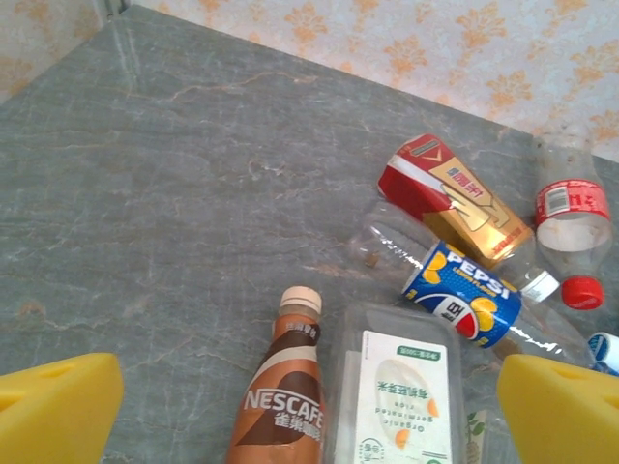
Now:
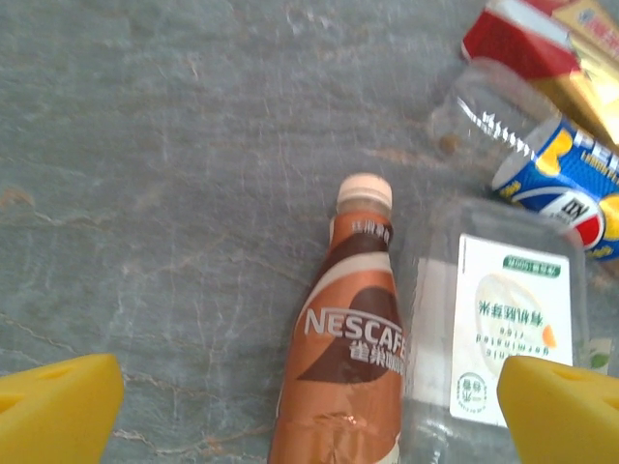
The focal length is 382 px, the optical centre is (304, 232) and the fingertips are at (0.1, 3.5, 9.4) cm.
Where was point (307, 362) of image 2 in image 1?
[243, 430]
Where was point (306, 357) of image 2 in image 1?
[244, 427]
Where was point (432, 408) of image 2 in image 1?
out of view
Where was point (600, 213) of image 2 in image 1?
[472, 311]
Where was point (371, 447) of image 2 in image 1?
out of view
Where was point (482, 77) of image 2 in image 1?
[378, 214]
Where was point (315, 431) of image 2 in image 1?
out of view
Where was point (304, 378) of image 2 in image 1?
[240, 443]
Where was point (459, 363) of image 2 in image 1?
[362, 430]
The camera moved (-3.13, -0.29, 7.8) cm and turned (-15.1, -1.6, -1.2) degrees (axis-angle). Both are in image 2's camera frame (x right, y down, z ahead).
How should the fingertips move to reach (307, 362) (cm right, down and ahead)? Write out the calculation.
Match in image 1: (243, 430)
Lens distortion: small
With the camera's turn undone = (243, 430) rotated by (15.1, 1.6, 1.2) degrees = (256, 314)
Disparity in x = 256 - 307 = -51 px
Pixels from centre = 256 - 304 = -48 px
Depth = (focal length * move right - pixels from centre * move ahead) / disparity = (382 * (-3.13) - (-48) * 7.8) / (-51) = (-1195.66 - (-374.4)) / (-51) = -821.26 / (-51) = 16.1 cm
Right of the camera = (x - centre x) * depth / focal length = (307 - 304) * 16.1 / 382 = 0.1 cm
Down from the camera = (y - centre y) * depth / focal length = (362 - 232) * 16.1 / 382 = 5.5 cm
From the fingertips = (right, down, depth) - fingertips = (0.1, 5.5, 16.1) - (0.1, 3.5, 9.4) = (0.0, 2.0, 6.7) cm
Between the fingers? no
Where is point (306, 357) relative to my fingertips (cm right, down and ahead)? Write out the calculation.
Match in image 1: (244, 427)
Lens distortion: small
With the camera's turn undone = (244, 427) rotated by (15.1, 1.6, 1.2) degrees = (257, 311)
Disparity in x = 257 - 306 = -49 px
Pixels from centre = 257 - 304 = -47 px
Depth = (focal length * move right - pixels from centre * move ahead) / disparity = (382 * (-3.13) - (-47) * 7.8) / (-49) = (-1195.66 - (-366.6)) / (-49) = -829.06 / (-49) = 16.9 cm
Right of the camera = (x - centre x) * depth / focal length = (306 - 304) * 16.9 / 382 = 0.1 cm
Down from the camera = (y - centre y) * depth / focal length = (357 - 232) * 16.9 / 382 = 5.5 cm
From the fingertips = (right, down, depth) - fingertips = (0.1, 5.5, 16.9) - (0.1, 3.5, 9.4) = (0.0, 2.0, 7.5) cm
Between the fingers? no
